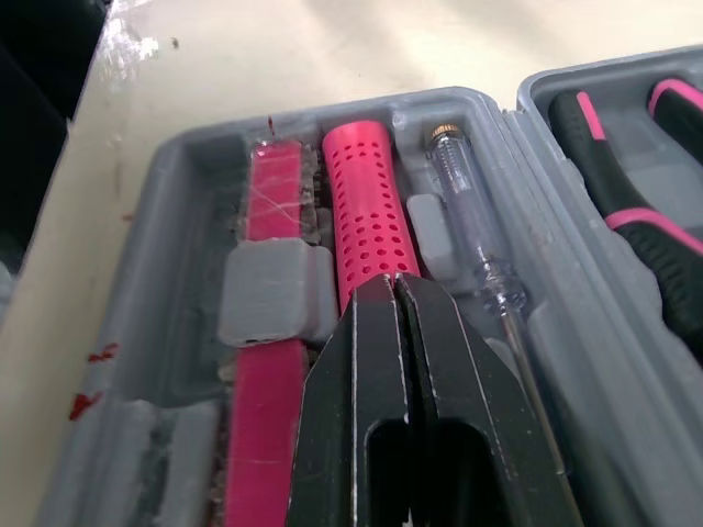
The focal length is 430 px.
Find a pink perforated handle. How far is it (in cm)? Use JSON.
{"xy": [369, 209], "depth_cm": 11.8}
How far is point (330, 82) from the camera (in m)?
0.187
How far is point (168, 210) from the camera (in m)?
0.132
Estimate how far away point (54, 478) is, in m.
0.082
